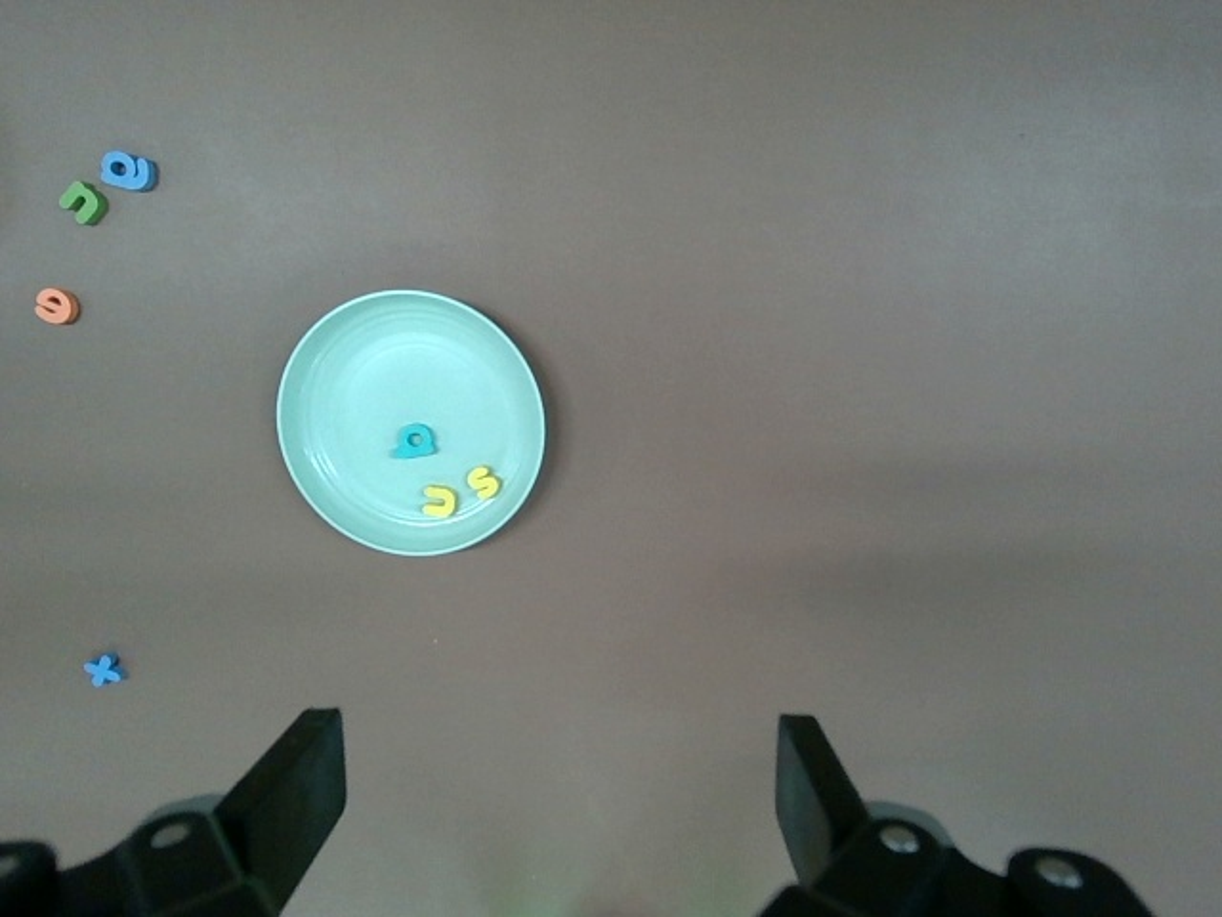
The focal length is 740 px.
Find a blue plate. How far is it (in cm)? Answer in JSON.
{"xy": [396, 367], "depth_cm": 55.4}
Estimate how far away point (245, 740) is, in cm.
63.2
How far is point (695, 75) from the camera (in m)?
0.515
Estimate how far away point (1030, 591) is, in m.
0.594
